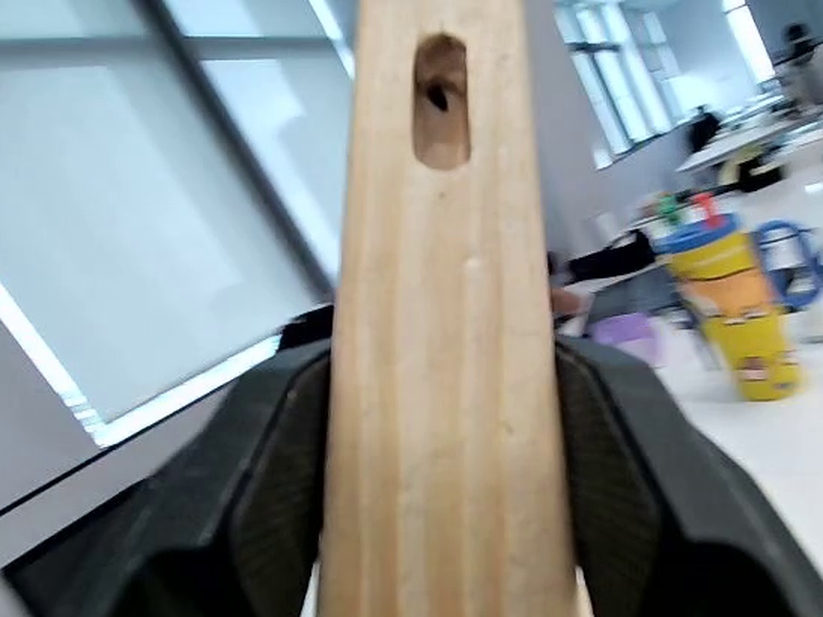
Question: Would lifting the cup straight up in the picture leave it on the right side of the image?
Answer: yes

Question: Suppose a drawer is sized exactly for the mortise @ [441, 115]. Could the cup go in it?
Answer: no

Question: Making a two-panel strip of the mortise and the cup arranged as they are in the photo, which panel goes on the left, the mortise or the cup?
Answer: the mortise

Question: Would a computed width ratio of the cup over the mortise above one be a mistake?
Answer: no

